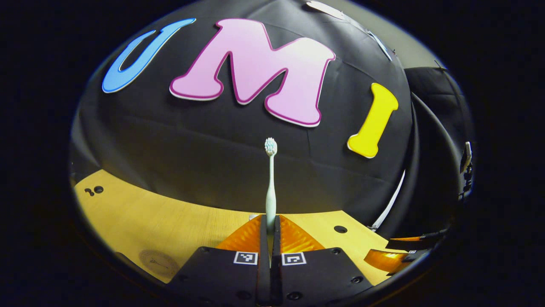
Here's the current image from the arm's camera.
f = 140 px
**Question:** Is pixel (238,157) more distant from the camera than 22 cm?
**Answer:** Yep

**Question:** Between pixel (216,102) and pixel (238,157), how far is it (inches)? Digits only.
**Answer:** 6.0

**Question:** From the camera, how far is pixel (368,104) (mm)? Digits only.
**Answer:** 357

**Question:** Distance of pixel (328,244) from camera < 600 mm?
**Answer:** Yep

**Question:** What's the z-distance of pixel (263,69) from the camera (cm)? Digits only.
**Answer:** 24.7

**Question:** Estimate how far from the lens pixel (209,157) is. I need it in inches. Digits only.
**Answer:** 11.7

